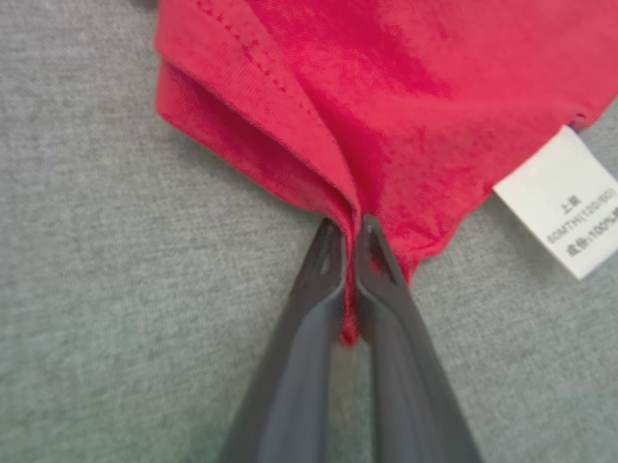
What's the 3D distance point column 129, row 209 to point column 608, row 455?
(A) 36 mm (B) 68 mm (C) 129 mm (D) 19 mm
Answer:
(C) 129 mm
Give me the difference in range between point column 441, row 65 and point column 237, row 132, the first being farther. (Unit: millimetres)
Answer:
25 mm.
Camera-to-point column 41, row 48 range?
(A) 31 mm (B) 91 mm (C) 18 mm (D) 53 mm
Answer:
(B) 91 mm
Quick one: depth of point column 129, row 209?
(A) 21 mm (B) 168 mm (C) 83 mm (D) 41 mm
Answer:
(C) 83 mm
